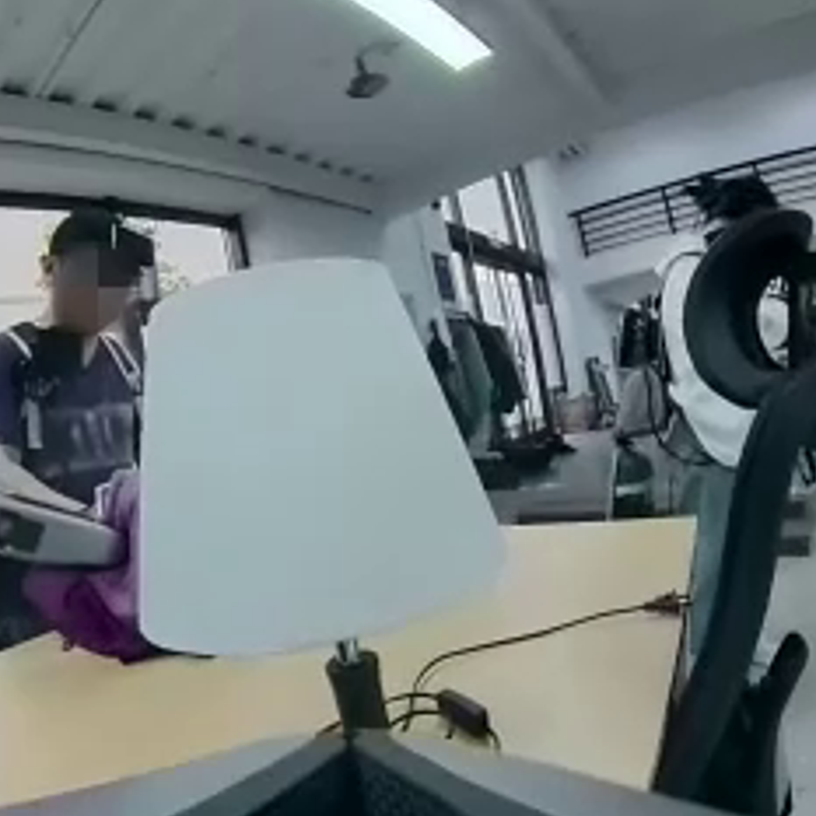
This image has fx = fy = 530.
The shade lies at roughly 22 cm from the camera.
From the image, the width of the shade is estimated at 16 cm.
